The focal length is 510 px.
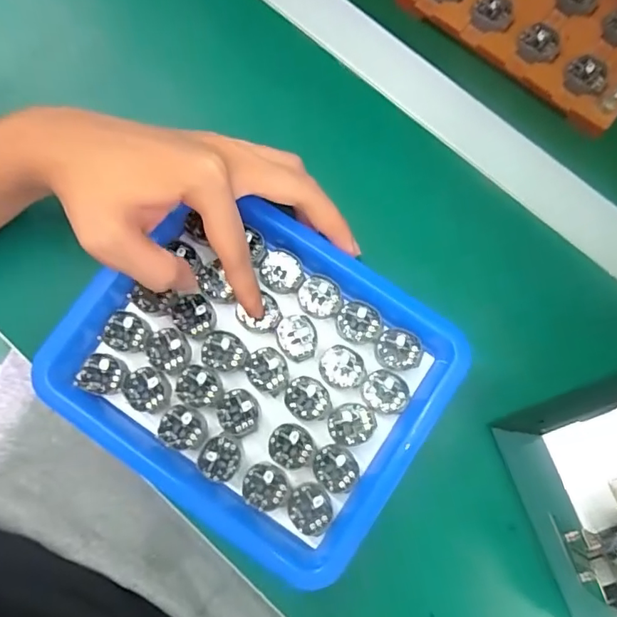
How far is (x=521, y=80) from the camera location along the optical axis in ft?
1.204

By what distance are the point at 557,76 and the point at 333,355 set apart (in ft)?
0.836

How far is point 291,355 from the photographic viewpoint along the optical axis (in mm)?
318

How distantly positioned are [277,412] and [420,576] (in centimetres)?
18.8

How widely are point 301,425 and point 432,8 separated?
314mm

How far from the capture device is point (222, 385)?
1.033 ft

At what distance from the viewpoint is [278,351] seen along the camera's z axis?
1.045 ft

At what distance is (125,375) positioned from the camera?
12.49 inches

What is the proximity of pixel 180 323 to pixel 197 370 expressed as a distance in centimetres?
3.2

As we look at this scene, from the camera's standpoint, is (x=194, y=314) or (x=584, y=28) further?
(x=584, y=28)

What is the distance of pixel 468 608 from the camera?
14.02 inches

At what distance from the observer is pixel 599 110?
1.162 ft

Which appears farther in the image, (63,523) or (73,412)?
(63,523)

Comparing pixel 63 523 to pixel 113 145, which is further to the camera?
pixel 63 523

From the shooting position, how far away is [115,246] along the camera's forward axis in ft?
0.816

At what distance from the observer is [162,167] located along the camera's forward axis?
25.7 centimetres

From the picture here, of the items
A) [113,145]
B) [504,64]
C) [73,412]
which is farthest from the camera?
[504,64]

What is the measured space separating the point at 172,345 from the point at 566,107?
12.37 inches

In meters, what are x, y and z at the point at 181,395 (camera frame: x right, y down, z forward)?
(-0.078, 0.053, 0.314)

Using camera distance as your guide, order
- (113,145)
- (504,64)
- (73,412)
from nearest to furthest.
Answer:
(113,145)
(73,412)
(504,64)

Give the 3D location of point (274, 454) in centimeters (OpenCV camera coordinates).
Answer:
(-2.0, 8.7, 30.7)

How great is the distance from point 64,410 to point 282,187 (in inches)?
7.16

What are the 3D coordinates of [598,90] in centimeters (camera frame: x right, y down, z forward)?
(20.1, -15.1, 35.7)
